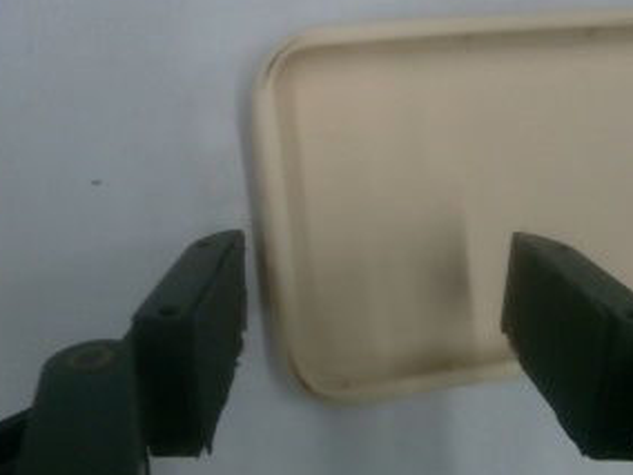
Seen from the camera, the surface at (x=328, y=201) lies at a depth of 11.6 centimetres.
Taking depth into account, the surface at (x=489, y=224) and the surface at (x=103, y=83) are 9.7 centimetres apart.
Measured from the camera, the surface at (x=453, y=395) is 12.6 centimetres away.
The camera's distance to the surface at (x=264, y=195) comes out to 11.4 centimetres.
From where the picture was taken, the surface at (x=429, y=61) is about 11.5 centimetres away.
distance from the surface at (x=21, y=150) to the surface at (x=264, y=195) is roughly 5.3 centimetres
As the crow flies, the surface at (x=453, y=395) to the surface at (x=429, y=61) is 8.5 centimetres.
